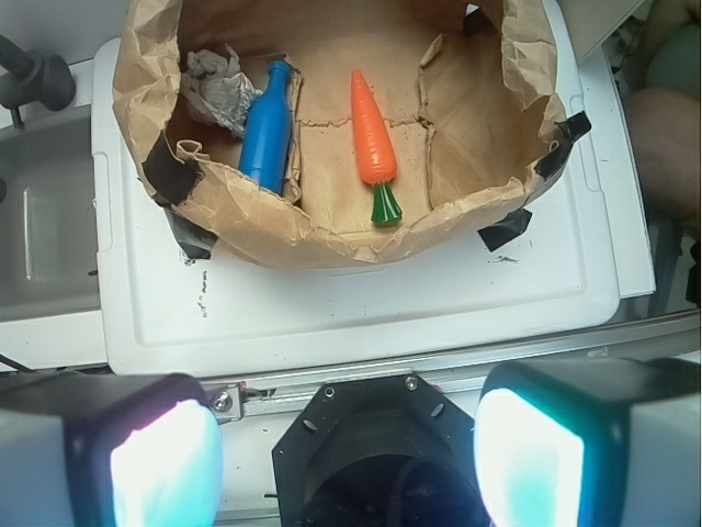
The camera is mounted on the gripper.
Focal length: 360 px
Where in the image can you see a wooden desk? can't see any wooden desk
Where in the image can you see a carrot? (372,142)
